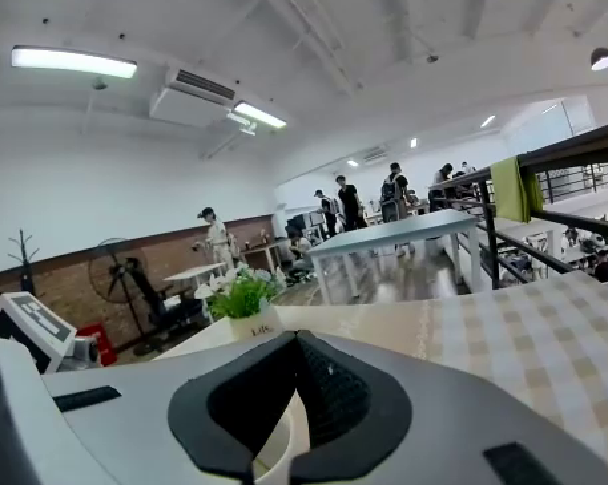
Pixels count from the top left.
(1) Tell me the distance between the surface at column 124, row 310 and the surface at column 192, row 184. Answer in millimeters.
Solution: Approximately 2305mm.
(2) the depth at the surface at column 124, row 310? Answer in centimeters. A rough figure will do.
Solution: Approximately 202cm.
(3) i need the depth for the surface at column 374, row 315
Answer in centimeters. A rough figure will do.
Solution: Approximately 43cm.
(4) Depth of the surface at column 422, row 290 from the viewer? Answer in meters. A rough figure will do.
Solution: Approximately 1.88m.
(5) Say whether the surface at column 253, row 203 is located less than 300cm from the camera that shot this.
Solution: No.
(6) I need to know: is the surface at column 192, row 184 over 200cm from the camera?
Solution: Yes.
